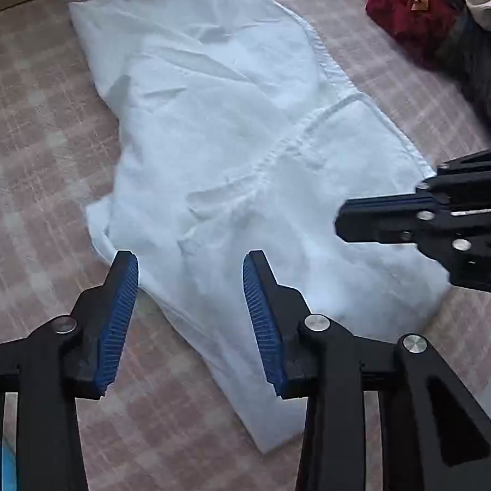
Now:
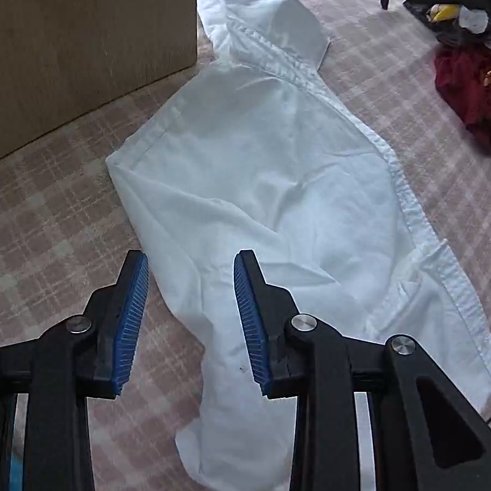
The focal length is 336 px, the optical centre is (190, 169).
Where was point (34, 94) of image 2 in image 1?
out of view
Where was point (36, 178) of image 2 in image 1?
[11, 24]
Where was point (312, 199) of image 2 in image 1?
[235, 44]
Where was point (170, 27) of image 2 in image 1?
out of view
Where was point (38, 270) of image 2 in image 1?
out of view
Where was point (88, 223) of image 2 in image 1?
[45, 48]
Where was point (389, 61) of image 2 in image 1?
out of view
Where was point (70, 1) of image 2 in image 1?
out of view
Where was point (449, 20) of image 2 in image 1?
out of view
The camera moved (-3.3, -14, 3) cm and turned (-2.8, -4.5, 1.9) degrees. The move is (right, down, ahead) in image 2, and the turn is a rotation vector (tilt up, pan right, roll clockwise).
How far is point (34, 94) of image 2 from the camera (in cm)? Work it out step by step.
Same point in image 1: out of view, so can't triangulate
Depth ≈ 20.6 cm
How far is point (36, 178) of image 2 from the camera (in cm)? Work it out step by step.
Same point in image 1: (11, 24)
Lens distortion: too large to triangulate
Depth ≈ 21.9 cm
